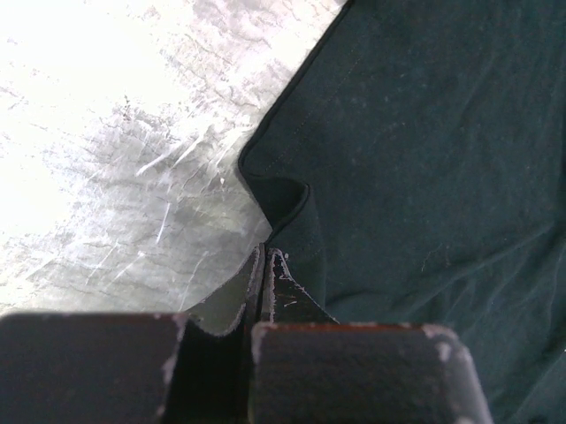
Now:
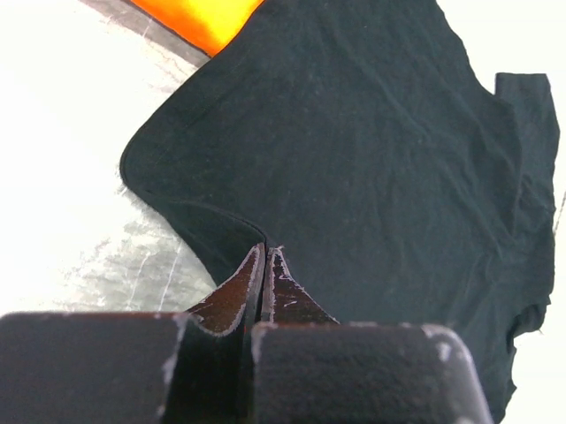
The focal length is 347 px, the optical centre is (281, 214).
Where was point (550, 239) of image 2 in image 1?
out of view
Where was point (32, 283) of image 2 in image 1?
[42, 290]
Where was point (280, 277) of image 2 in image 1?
on the gripper
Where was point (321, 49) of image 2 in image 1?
out of view
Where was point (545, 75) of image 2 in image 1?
out of view
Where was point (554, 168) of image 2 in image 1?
out of view
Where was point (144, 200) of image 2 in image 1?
moved
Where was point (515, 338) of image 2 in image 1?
out of view
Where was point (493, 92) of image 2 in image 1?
out of view
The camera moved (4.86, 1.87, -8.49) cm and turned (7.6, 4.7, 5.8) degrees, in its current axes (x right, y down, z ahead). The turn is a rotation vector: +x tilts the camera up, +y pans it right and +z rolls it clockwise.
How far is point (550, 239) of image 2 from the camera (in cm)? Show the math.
Same point in image 1: out of view, so can't triangulate
Depth by eye ≈ 58.2 cm
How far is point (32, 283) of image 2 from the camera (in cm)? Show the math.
Same point in image 1: (42, 290)
Lens distortion: small
With the camera's turn undone = (42, 290) rotated by (-7.6, -4.7, -5.8) degrees = (-2, 375)
Disparity in y = 375 - 283 = 92 px
Pixels from centre = 375 - 214 = 161 px
Depth = (focal length × move down - pixels from centre × move ahead) / disparity = (347 × 1.87 - 161 × (-8.49)) / 92 = (648.89 - (-1366.89)) / 92 = 2015.78 / 92 = 21.9 cm
